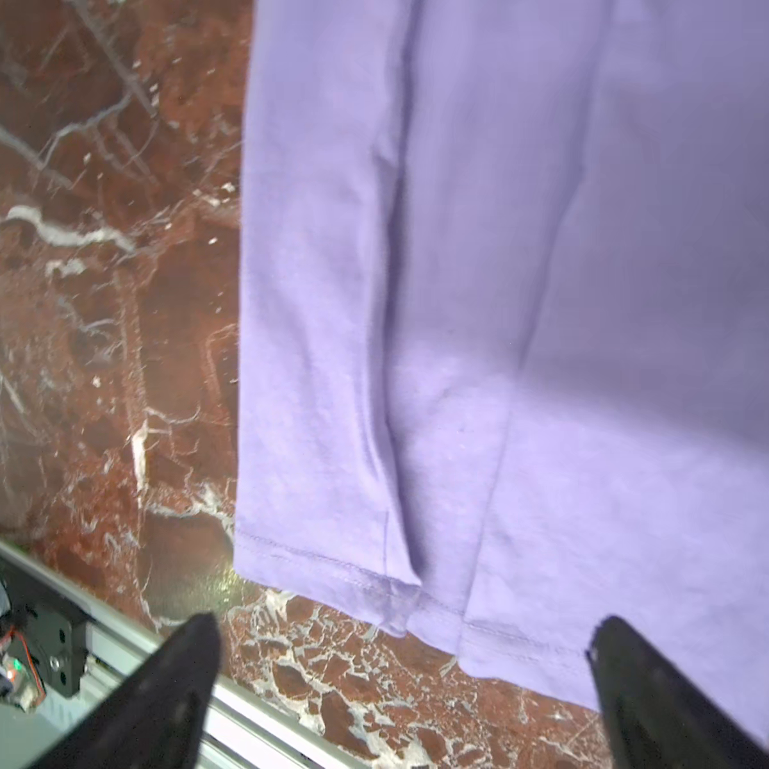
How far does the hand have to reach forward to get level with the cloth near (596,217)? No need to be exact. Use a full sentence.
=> Along where the gripper points, the separation between its tips and the cloth near (596,217) is 10 cm.
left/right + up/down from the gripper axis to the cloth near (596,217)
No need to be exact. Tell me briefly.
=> The gripper should go 7 cm right and 7 cm up.
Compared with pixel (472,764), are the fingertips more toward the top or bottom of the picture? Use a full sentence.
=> The fingertips are closer to the top edge than pixel (472,764).
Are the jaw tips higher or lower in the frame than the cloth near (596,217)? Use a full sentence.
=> The jaw tips are lower in the frame.
